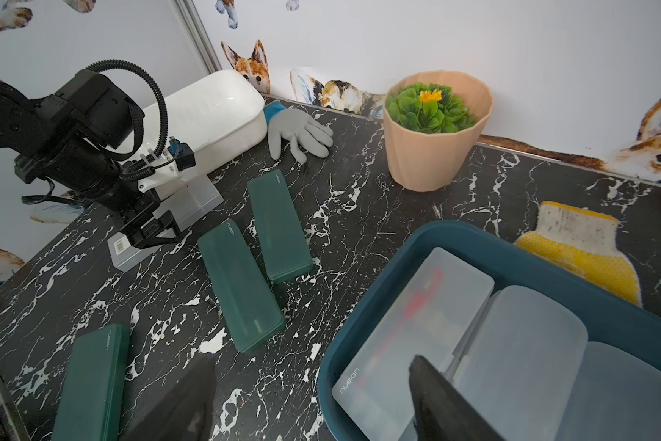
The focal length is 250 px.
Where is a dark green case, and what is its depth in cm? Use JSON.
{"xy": [89, 407], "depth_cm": 32.7}
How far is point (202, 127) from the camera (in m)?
0.640
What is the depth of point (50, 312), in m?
0.440
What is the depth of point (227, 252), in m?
0.403
